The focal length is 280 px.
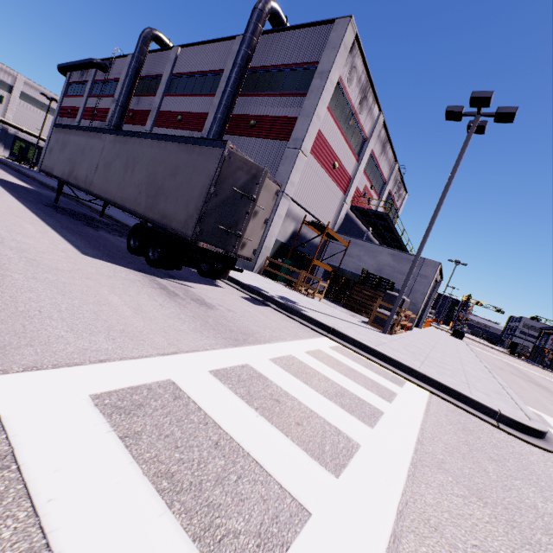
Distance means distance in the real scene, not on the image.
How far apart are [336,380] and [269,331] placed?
200 centimetres

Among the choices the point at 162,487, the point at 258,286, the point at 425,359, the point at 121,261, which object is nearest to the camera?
the point at 162,487

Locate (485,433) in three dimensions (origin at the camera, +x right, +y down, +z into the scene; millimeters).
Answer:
(4012, 3015, 5316)

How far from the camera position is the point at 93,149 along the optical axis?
1210cm

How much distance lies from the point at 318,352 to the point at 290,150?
13.0 meters

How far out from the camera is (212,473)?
6.84ft

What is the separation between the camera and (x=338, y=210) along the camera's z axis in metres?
22.3

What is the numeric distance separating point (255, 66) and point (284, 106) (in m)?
4.70

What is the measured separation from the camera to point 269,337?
598cm

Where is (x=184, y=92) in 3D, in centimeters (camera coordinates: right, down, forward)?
(-756, -1509, 2272)

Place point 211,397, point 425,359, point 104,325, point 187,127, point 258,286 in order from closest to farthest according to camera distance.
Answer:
1. point 211,397
2. point 104,325
3. point 425,359
4. point 258,286
5. point 187,127

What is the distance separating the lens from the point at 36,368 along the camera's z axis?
245cm

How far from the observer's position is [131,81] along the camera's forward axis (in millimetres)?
24219

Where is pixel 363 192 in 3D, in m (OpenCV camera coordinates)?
(7.79, -7.56, 24.81)

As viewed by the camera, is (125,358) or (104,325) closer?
(125,358)

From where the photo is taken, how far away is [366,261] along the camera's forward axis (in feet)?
68.4

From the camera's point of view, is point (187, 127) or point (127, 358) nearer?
point (127, 358)

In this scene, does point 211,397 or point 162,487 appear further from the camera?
point 211,397

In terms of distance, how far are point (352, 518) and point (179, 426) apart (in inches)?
62.7

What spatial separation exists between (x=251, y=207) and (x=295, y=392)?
5470mm

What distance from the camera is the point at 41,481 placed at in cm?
159

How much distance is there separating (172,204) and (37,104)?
70166mm

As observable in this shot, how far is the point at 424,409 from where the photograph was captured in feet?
17.3
